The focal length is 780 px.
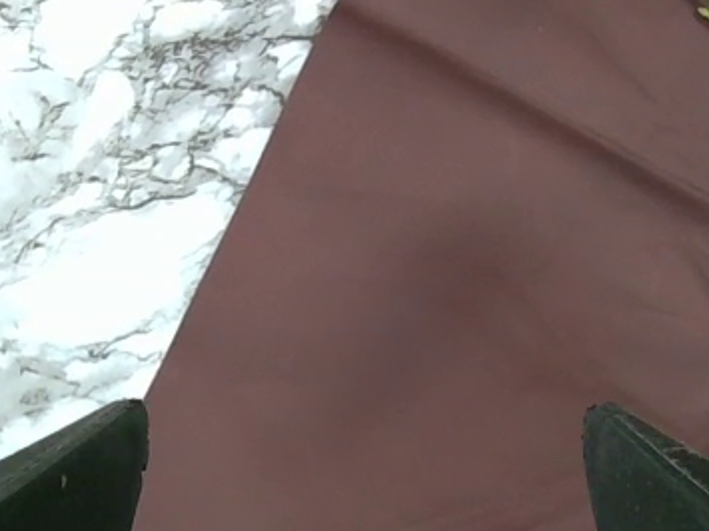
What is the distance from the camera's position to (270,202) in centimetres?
36.2

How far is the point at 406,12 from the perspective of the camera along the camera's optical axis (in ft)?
1.176

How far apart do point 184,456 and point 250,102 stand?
16.5 cm

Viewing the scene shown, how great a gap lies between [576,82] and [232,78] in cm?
15.6

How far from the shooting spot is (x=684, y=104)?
355 mm

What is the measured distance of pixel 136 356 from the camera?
1.203ft

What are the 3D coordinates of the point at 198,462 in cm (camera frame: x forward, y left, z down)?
(36.2, 7.2, 9.2)

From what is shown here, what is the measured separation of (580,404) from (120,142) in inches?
9.60

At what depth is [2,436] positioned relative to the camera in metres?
0.370

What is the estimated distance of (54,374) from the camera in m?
0.368

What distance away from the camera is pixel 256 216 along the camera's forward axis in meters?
0.362

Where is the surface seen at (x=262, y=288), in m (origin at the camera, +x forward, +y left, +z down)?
(0.362, 0.042, 0.011)

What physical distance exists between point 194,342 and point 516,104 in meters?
0.183

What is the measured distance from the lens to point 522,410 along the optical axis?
359mm

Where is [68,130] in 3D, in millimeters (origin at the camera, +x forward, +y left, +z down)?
(367, 130, -61)

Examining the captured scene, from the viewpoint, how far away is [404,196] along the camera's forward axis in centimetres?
36.0

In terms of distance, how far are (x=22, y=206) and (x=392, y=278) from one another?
173 millimetres

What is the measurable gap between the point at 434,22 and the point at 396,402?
0.569 feet
